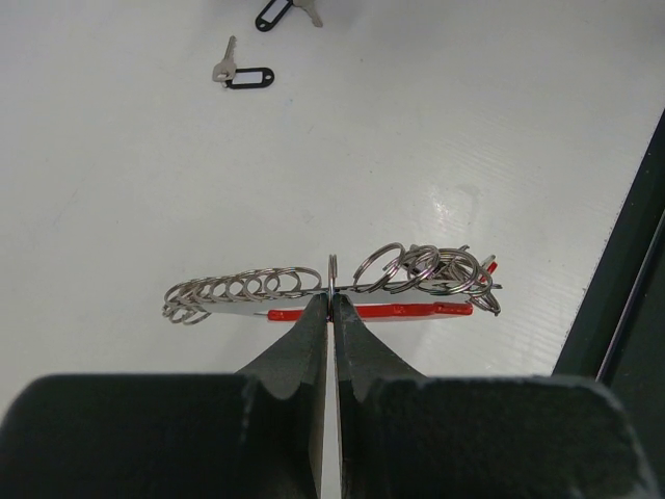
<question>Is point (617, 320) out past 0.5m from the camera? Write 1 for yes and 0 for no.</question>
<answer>0</answer>
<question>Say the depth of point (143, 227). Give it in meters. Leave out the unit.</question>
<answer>0.367</answer>
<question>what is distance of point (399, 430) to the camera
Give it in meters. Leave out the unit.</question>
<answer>0.035</answer>
